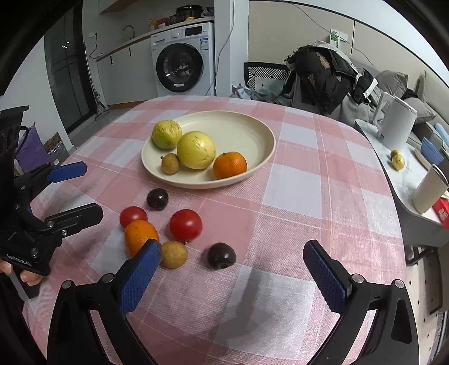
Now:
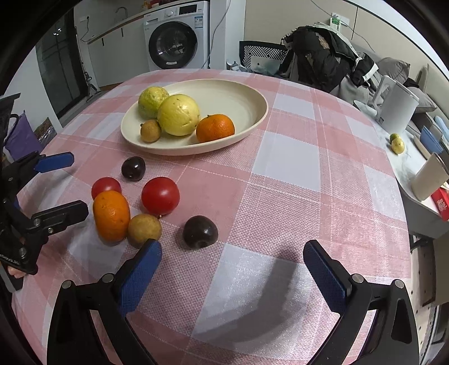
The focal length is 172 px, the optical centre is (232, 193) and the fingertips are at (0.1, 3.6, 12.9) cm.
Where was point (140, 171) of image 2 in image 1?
[164, 202]
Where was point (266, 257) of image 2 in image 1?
[275, 275]
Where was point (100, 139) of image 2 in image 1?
[119, 166]
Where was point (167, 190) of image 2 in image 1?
[191, 221]
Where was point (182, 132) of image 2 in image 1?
[200, 166]
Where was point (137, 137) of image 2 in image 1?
[157, 168]
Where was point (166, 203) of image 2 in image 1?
[191, 232]
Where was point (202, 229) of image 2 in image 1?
[224, 254]
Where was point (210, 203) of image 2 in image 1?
[228, 231]
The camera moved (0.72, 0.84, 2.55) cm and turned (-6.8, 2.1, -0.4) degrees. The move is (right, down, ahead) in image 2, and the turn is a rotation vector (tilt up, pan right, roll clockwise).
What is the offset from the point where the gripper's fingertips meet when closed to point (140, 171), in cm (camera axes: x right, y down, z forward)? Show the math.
In image 1: (164, 202)
Lens distortion: too large to triangulate
Estimated depth ≈ 14.0 cm
Right of the camera ≈ -8.4 cm
Down from the camera ≈ -2.0 cm
Offset = (right, down, depth) − fingertips = (-8.4, -2.0, 14.0) − (0.1, 3.6, 12.9) = (-8.5, -5.6, 1.1) cm
Between the fingers? no
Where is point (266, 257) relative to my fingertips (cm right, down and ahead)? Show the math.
In image 1: (275, 275)
Lens distortion: too large to triangulate
Estimated depth ≈ 11.1 cm
Right of the camera ≈ 2.3 cm
Down from the camera ≈ 4.3 cm
Offset = (right, down, depth) − fingertips = (2.3, 4.3, 11.1) − (0.1, 3.6, 12.9) = (2.2, 0.7, -1.8) cm
Between the fingers? maybe
